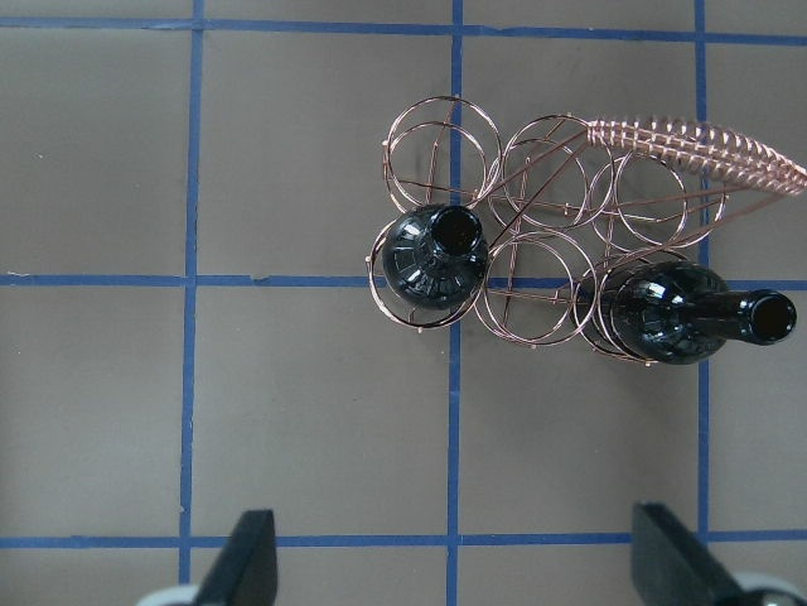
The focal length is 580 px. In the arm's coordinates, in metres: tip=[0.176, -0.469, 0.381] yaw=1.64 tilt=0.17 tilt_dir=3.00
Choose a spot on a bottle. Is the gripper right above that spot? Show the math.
Bottle: pixel (435, 246)
Going straight down, the gripper lands at: (407, 396)
Error right in the image ~ 0.008 m
Error up in the image ~ 0.097 m
Image right, in the arm's axes = (cos(yaw), sin(yaw)) = (cos(1.64), sin(1.64)) = (-0.069, 0.998)
Image up, in the arm's axes = (-sin(yaw), cos(yaw)) = (-0.998, -0.069)
Move = error right * image right + error up * image up = 0.008 * (-0.069, 0.998) + 0.097 * (-0.998, -0.069) = (-0.097, 0.001) m
Goal = tip + move = (0.176, -0.469) + (-0.097, 0.001) = (0.079, -0.468) m
Distance to move = sqrt((-0.097)**2 + 0.001**2) = 0.097 m
Lined up (within 0.02 m)? 0.097 >= 0.02, so no
